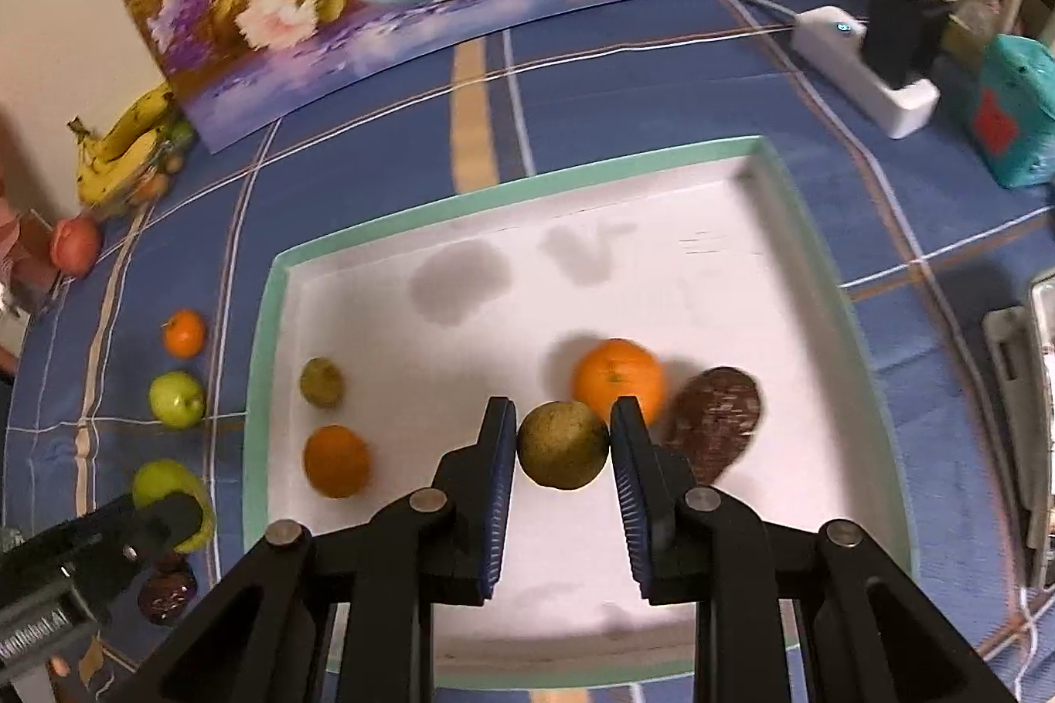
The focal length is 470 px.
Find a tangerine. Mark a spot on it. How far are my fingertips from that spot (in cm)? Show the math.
Where the fingertips would meet: pixel (561, 418), depth: about 12.9 cm
Tangerine: pixel (617, 370), depth: about 18.1 cm
Forward = object depth - fingertip depth = 18.1 - 12.9 = 5.2 cm
Right of the fingertips: about 2.2 cm
Down from the fingertips: about -0.5 cm
Total distance = sqrt(forward^2 + right^2 + down^2) = sqrt(5.2^2 + 2.2^2 + (-0.5)^2) = 5.7 cm
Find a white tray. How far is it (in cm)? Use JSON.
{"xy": [690, 251], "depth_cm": 23.5}
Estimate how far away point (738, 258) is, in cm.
22.8
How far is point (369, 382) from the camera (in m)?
0.235
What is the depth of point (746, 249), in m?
0.229
